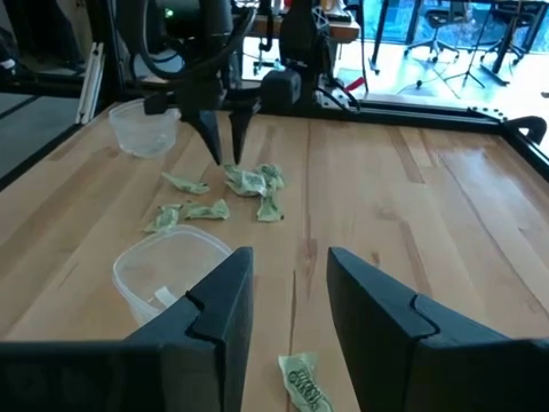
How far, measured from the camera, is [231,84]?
0.406m

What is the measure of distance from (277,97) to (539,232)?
1.118ft

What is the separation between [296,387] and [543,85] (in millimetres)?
4193

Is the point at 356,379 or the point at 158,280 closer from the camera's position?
the point at 356,379

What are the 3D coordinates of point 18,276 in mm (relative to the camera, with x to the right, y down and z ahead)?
(-233, 64, 331)

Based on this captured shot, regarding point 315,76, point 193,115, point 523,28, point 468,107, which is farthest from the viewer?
point 523,28

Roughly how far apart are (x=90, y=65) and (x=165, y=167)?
27.2 centimetres

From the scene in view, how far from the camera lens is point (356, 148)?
59.5cm

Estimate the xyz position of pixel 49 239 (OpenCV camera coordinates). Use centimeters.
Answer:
(-23.1, 3.5, 37.3)

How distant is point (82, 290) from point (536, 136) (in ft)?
2.359

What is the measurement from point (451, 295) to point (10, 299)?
391mm

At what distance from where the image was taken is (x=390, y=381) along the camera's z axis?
0.220 ft

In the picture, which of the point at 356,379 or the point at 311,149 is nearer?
the point at 356,379

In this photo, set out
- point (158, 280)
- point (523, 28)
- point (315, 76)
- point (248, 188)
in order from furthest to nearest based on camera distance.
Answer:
1. point (523, 28)
2. point (315, 76)
3. point (248, 188)
4. point (158, 280)

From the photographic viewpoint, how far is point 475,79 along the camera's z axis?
3503mm

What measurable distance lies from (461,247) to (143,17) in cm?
39.3

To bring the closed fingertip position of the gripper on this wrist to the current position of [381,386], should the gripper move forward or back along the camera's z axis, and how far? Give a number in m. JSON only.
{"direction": "back", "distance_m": 0.038}

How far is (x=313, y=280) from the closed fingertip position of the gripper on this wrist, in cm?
25.1

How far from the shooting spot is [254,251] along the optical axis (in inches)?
15.04

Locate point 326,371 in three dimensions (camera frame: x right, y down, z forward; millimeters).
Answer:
(38, 123, 279)

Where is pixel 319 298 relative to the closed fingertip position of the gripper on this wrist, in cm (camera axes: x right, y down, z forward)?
(3.3, 6.4, 22.7)

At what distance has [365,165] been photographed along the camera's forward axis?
1.800ft

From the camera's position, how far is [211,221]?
0.416 meters

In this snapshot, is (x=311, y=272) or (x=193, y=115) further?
(x=193, y=115)

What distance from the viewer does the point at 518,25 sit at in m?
3.636

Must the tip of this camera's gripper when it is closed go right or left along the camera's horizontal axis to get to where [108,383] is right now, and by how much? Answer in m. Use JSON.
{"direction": "left", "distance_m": 0.023}

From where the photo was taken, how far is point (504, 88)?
3.375 m
